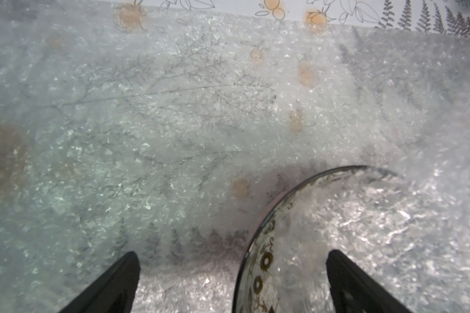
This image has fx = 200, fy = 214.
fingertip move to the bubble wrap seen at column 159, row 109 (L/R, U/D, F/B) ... Left: 5 cm, up: 5 cm, forward: 7 cm.
